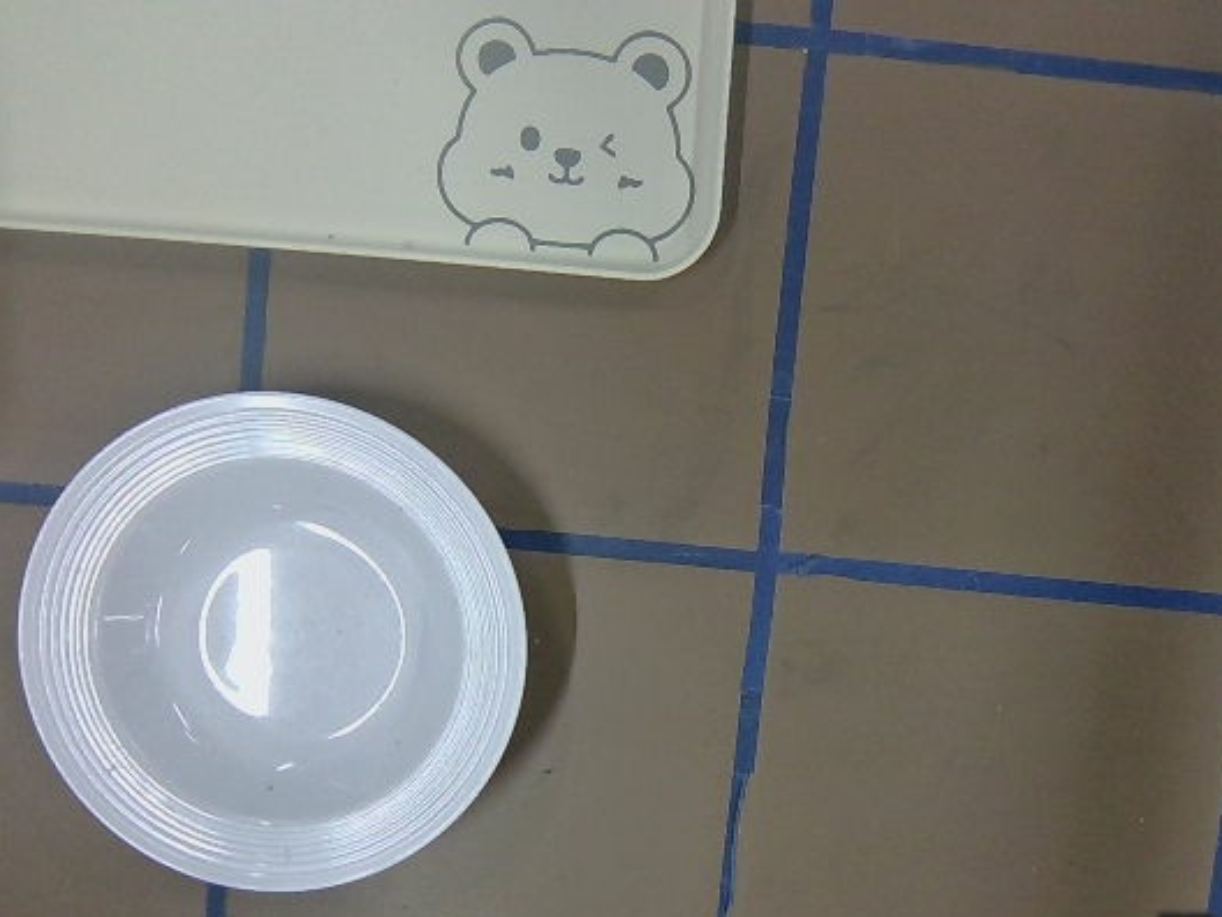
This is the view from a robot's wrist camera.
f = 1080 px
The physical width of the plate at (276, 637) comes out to 22.4 cm.
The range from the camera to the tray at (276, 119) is 48.5 cm.
